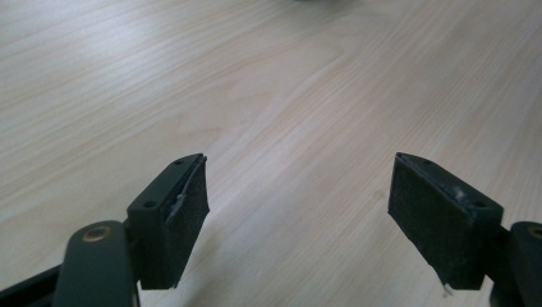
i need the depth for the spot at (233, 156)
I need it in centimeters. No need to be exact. about 15 centimeters
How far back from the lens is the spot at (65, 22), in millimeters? about 185 millimeters
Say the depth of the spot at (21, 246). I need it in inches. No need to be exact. about 5 inches
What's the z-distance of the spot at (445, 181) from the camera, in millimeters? about 77 millimeters
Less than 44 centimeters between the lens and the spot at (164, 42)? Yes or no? yes
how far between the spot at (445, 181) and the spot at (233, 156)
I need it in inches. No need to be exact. about 4 inches
